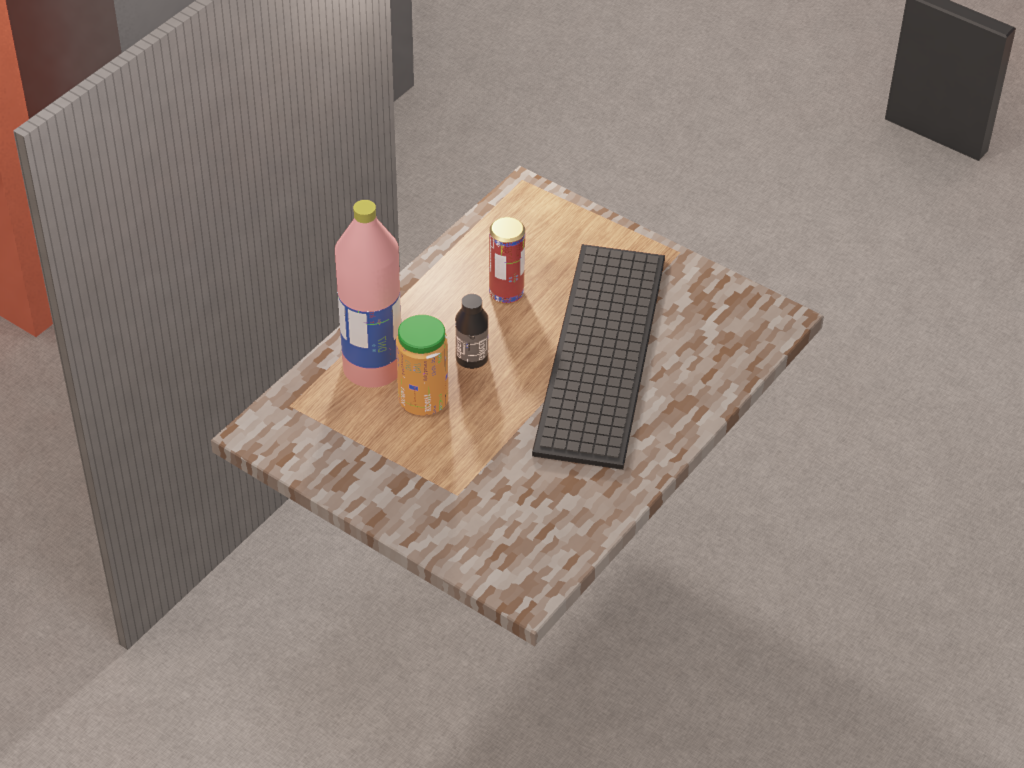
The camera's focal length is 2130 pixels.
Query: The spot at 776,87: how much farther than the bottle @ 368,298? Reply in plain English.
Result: The depth of the spot at 776,87 exceeds that of the bottle @ 368,298 by 1.74 m.
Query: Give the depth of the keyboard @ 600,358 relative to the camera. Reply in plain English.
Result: From the lens, the keyboard @ 600,358 is about 3.11 m away.
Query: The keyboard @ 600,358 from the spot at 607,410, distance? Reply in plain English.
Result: The keyboard @ 600,358 and the spot at 607,410 are 0.10 m apart.
